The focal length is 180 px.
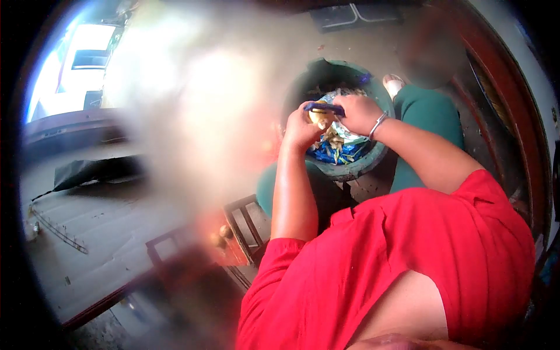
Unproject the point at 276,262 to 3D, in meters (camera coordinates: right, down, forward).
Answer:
(-0.028, 0.127, 0.262)

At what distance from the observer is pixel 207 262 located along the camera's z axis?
30.45 inches

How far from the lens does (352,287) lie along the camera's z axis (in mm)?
155

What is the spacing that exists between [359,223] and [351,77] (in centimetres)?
46.7

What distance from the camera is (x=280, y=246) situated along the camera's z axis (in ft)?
0.95

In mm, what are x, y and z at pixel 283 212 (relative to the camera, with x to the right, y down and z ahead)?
(-19, 58, 326)

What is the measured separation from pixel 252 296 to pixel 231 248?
588mm

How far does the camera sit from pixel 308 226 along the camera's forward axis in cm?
32.3

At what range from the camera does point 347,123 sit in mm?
330

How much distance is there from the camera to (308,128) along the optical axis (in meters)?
0.33

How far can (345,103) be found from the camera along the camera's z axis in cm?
31.5

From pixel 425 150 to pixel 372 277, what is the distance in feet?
0.71

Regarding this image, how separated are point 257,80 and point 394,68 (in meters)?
0.69

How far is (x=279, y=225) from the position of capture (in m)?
0.32

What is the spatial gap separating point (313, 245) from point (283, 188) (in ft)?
0.45

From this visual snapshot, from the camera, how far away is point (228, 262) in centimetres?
77.8

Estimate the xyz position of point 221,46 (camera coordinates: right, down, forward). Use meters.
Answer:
(-0.447, -0.826, 0.808)
